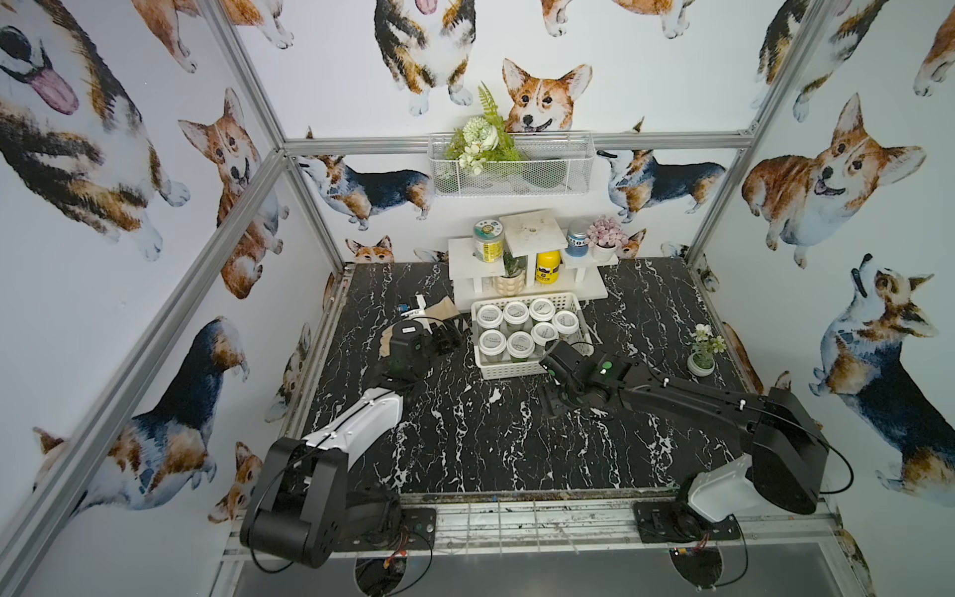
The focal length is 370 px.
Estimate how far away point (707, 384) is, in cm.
96.0
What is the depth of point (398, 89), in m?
0.857
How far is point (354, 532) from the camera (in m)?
0.553
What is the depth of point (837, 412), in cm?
75.1
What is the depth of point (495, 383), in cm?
96.2
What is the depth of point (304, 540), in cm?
41.2
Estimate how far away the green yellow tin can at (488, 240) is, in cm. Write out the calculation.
Real span: about 11.6 cm
Endpoints: (488, 219), (488, 262)
Apparent span = 262 - 219 = 43 px
Distance = focal length * real span / apparent span = 370 * 11.6 / 43 = 99.8 cm
